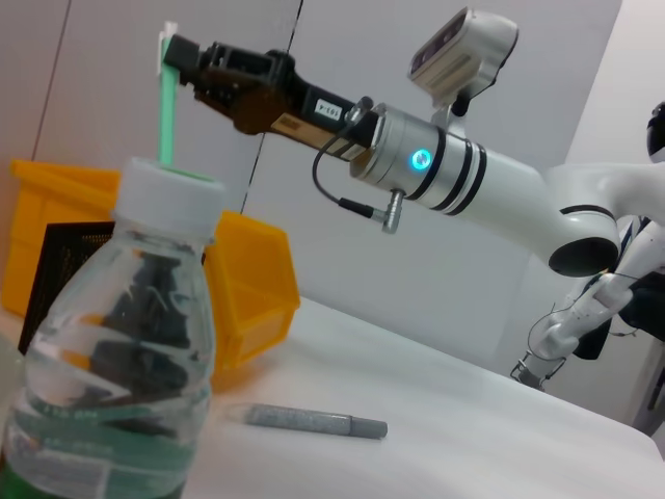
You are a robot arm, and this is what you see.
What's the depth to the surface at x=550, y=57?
~79.1 centimeters

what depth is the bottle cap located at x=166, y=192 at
~18.4 centimeters

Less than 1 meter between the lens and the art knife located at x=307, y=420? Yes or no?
yes

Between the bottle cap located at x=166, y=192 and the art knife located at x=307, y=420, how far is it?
~32.0 centimeters

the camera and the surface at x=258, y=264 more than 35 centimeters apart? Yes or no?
yes

